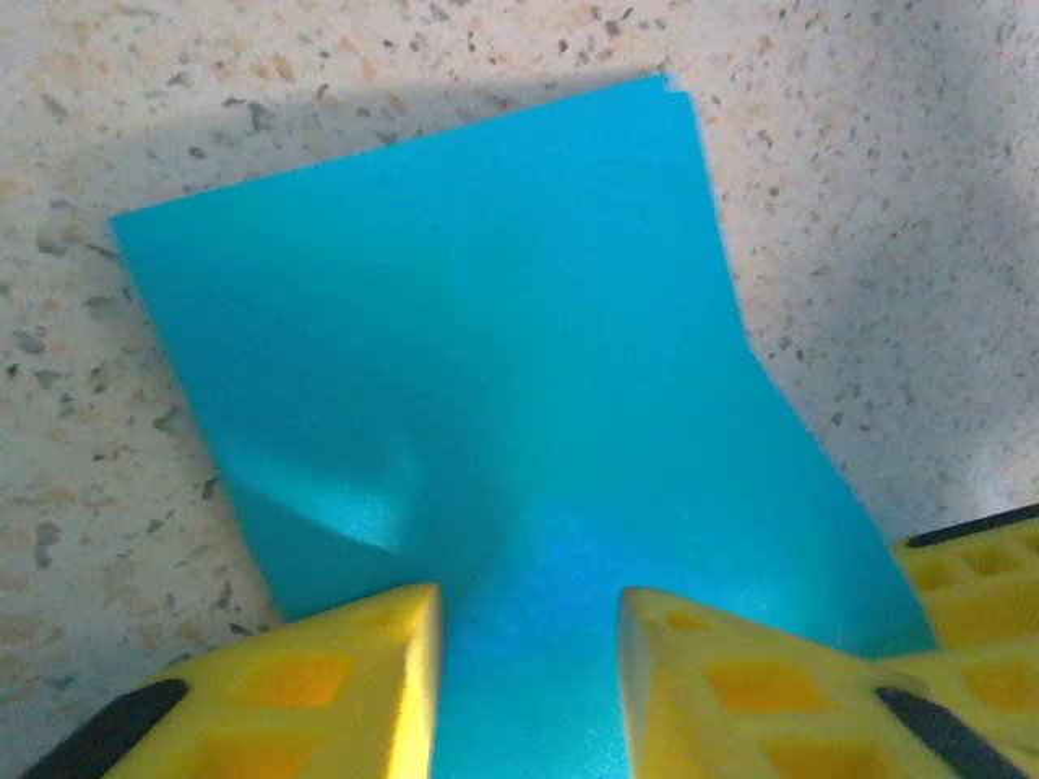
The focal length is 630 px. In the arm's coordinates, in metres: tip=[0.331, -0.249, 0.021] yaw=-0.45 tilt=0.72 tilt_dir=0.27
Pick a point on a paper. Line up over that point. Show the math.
Paper: at (471, 323)
Where the gripper would land: (509, 609)
Offset right in the image: about -0.007 m
Offset up in the image: about 0.043 m
Image right, in the arm's axes = (cos(yaw), sin(yaw)) = (cos(-0.45), sin(-0.45)) = (0.900, -0.435)
Image up, in the arm's axes = (-sin(yaw), cos(yaw)) = (0.435, 0.900)
Move = offset right * image right + offset up * image up = -0.007 * (0.900, -0.435) + 0.043 * (0.435, 0.900) = (0.012, 0.042) m
Target = tip + move = (0.331, -0.249) + (0.012, 0.042) = (0.343, -0.207) m
Length of the move = sqrt(0.012^2 + 0.042^2) = 0.044 m
Lined up to begin with (within 0.02 m)? 0.044 >= 0.02, so no
